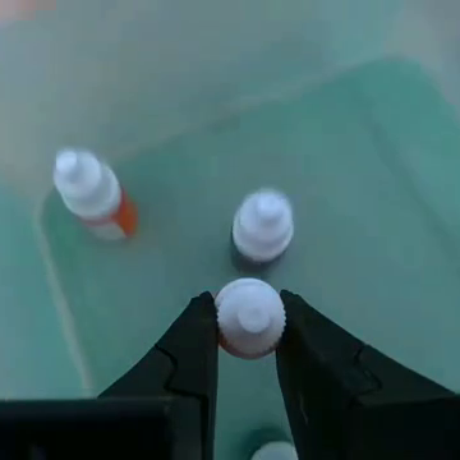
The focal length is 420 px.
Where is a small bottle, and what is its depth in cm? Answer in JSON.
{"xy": [95, 198], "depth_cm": 11.6}
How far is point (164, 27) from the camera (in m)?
0.17
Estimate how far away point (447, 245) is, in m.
0.14
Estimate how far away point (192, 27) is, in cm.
17.4
